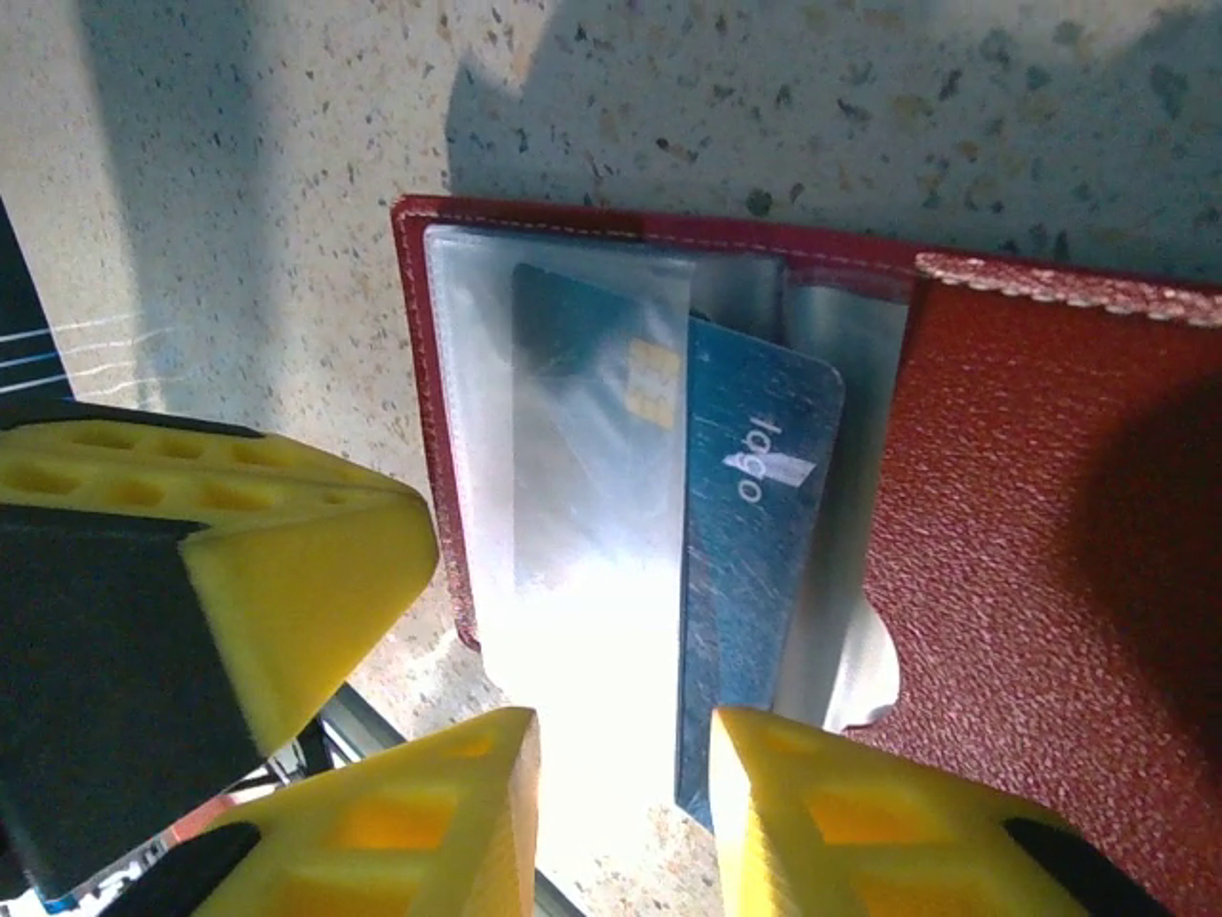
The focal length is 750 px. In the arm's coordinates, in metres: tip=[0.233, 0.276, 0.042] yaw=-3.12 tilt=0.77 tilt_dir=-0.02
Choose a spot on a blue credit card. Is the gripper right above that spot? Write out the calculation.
Blue credit card: pixel (766, 402)
Spot straight below the gripper: (731, 661)
Error right in the picture ≈ 0.002 m
Error up in the picture ≈ 0.040 m
Picture right, in the arm's axes = (cos(yaw), sin(yaw)) = (cos(-3.12), sin(-3.12)) = (-1.000, -0.022)
Picture up, in the arm's axes = (-sin(yaw), cos(yaw)) = (0.022, -1.000)
Move = error right × picture right + error up × picture up = 0.002 × (-1.000, -0.022) + 0.040 × (0.022, -1.000) = (-0.001, -0.040) m
New position = tip + move = (0.233, 0.276) + (-0.001, -0.040) = (0.232, 0.236) m
Length of the move = √((-0.001)² + (-0.040)²) = 0.040 m
Lined up (within 0.02 m)? 0.040 ≥ 0.02, so no
